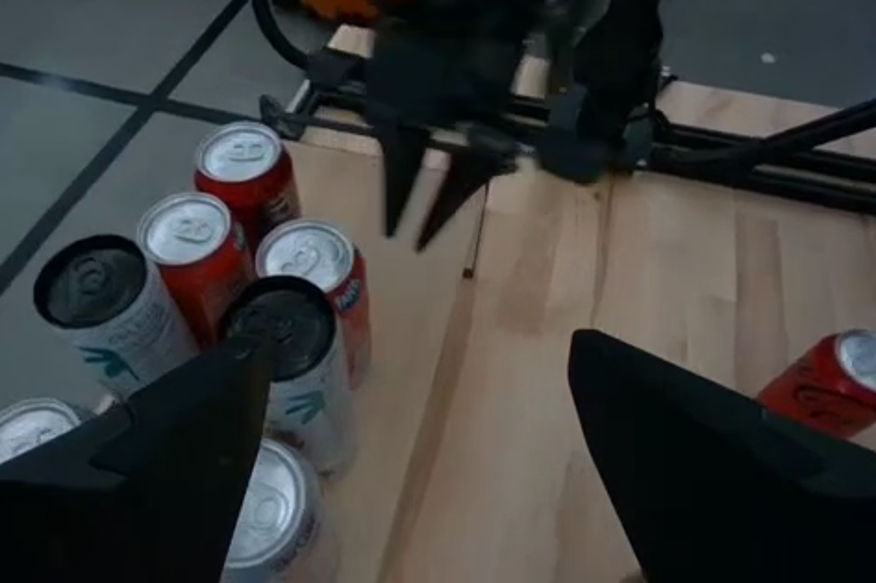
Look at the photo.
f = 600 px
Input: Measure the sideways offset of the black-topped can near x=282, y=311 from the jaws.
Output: left 5.1 centimetres
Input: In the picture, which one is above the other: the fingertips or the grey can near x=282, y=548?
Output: the fingertips
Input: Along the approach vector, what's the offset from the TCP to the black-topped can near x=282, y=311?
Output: 15.1 centimetres
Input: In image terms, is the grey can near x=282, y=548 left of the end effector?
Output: yes
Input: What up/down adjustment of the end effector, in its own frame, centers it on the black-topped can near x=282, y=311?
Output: down 6.2 centimetres
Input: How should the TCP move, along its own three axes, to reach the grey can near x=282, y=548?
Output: left 4.6 centimetres, down 13.9 centimetres, forward 9.1 centimetres
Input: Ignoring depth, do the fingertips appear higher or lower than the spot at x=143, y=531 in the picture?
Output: higher
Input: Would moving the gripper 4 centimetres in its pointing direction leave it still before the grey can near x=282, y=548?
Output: yes
